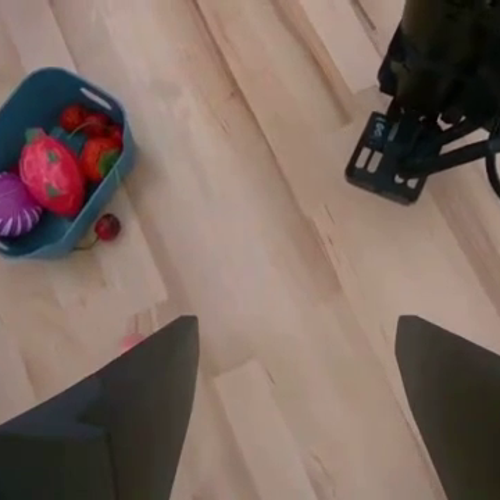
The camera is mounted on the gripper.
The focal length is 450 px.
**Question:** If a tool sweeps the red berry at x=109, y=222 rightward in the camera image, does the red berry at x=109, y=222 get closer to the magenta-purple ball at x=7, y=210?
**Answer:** no

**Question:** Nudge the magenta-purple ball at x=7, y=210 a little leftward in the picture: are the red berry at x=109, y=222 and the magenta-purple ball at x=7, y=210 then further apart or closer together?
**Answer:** further apart

